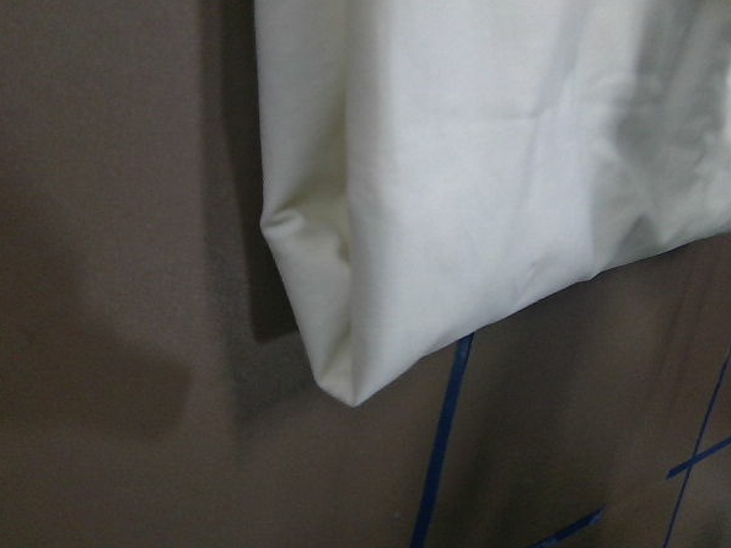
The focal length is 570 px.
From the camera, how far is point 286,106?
0.166 metres

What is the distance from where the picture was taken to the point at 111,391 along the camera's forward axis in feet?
0.540

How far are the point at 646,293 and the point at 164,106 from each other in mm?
339

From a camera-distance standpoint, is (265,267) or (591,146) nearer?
(265,267)

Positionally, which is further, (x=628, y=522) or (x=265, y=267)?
(x=628, y=522)

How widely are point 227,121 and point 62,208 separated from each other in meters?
0.051

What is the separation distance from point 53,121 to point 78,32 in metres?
0.022

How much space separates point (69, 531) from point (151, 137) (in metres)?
0.118

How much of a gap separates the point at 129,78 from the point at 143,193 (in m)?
0.030

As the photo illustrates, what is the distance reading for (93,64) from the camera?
14.0 centimetres

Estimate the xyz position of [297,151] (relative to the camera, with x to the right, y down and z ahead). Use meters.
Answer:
(-0.020, -0.037, 0.171)

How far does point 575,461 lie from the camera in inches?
15.14

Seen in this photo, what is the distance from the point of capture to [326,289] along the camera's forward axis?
18.1cm

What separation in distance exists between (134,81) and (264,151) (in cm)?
3.9

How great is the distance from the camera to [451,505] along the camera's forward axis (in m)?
0.300

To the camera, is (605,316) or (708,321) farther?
(708,321)

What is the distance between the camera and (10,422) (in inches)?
5.88

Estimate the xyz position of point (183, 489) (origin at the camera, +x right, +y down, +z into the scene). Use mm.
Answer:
(-60, 72, 189)

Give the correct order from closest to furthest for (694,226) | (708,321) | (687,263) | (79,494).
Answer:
1. (79,494)
2. (694,226)
3. (687,263)
4. (708,321)

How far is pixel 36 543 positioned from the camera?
0.162 metres

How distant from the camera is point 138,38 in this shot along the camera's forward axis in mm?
145

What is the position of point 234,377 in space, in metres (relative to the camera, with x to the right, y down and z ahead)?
(-0.044, 0.035, 0.190)

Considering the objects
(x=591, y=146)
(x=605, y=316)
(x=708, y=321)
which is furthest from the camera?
(x=708, y=321)
